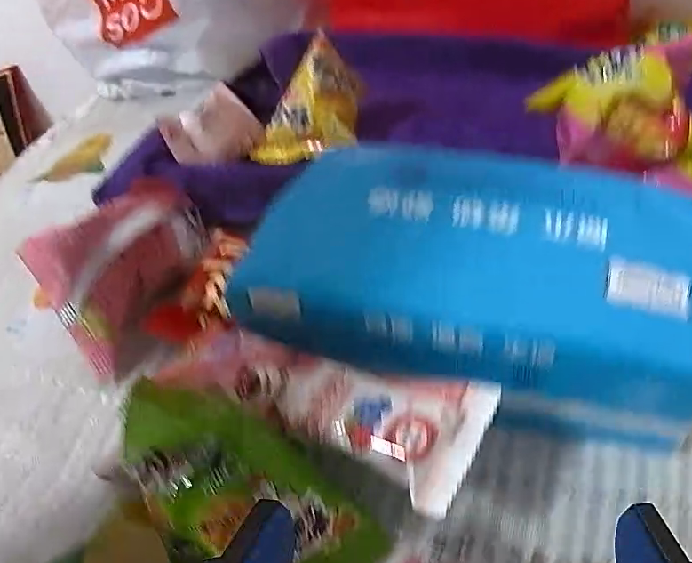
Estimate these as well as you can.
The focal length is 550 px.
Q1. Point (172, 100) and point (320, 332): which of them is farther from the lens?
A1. point (172, 100)

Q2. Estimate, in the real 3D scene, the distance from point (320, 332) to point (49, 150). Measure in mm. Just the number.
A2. 406

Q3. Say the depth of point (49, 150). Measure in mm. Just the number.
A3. 441

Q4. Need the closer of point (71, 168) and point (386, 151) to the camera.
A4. point (386, 151)

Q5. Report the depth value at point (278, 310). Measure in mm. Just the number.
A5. 170

